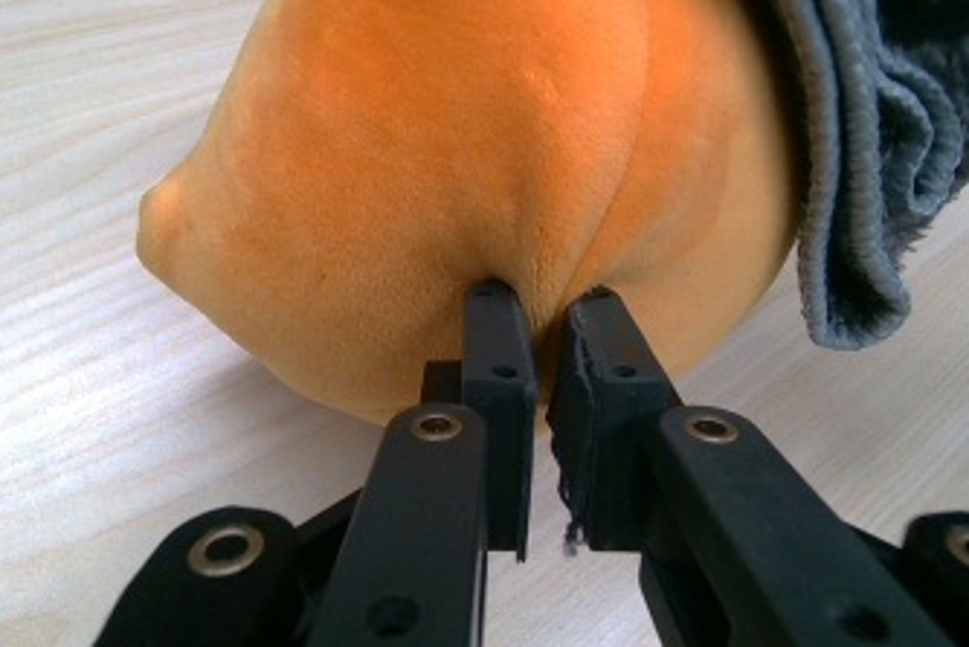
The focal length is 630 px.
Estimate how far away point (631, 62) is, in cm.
10.4
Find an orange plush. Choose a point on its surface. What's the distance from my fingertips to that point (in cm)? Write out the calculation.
Where the fingertips would meet: at (535, 340), depth: about 11.4 cm
Orange plush: at (497, 117), depth: about 10.6 cm
Forward = object depth - fingertip depth = 10.6 - 11.4 = -0.8 cm
Right of the fingertips: about -0.7 cm
Down from the fingertips: about -3.8 cm
Distance = sqrt(forward^2 + right^2 + down^2) = sqrt((-0.8)^2 + (-0.7)^2 + (-3.8)^2) = 3.9 cm
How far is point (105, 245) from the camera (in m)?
0.181
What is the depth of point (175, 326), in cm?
17.4
